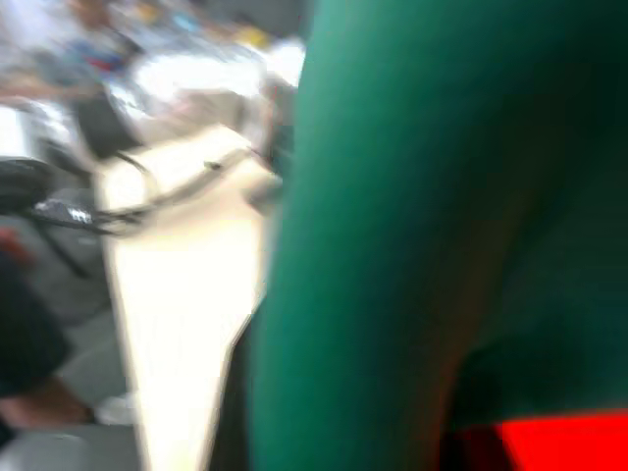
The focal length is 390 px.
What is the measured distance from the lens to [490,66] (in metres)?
0.034

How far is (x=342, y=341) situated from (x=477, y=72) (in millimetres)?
32

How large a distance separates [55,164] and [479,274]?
1.199 feet

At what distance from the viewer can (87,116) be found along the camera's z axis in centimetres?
32.2

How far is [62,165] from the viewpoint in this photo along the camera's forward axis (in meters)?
0.326

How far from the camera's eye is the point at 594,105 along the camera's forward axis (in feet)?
0.151

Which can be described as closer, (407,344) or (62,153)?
(407,344)

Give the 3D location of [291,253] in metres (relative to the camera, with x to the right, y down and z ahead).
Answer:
(-0.002, 0.002, 0.042)

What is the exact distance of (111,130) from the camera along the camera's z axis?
327 mm

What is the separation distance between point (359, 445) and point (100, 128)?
34.9cm

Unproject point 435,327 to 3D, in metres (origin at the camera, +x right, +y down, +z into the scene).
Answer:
(0.017, 0.013, 0.053)

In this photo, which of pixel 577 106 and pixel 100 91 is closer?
pixel 577 106

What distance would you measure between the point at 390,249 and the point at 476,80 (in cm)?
1.9

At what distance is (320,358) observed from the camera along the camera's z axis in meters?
0.048

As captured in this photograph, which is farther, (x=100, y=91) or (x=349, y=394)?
(x=100, y=91)

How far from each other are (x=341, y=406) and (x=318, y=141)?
0.033m

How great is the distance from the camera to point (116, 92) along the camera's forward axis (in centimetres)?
32.6

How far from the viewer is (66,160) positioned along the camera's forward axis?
12.84 inches

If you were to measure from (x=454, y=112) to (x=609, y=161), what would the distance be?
0.027 m

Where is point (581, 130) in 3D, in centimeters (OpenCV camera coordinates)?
(3.4, -1.3, 4.8)

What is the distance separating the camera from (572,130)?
4.7 cm
